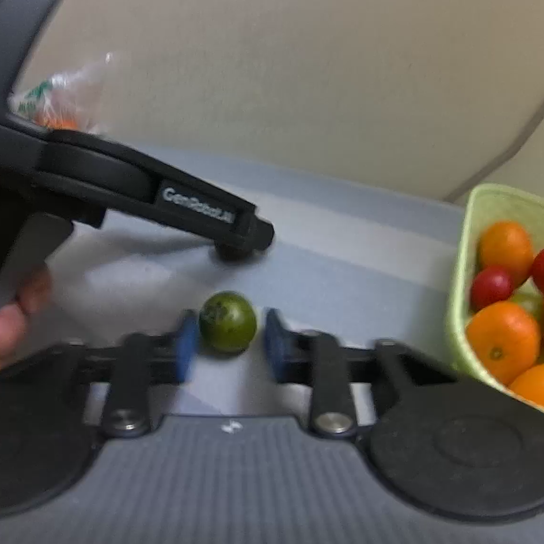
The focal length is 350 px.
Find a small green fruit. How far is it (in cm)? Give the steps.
Pixel: (228, 322)
Endpoints: (225, 291), (232, 355)
Span in pixels = √((232 − 225)² + (355 − 291)²) = 64 px
Real span ≈ 2.8 cm
Distance = focal length × real span / span in pixels = 350 × 2.8 / 64 = 15.3 cm
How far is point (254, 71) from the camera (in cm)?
30.7
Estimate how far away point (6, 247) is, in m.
0.10
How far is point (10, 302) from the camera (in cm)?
11.7
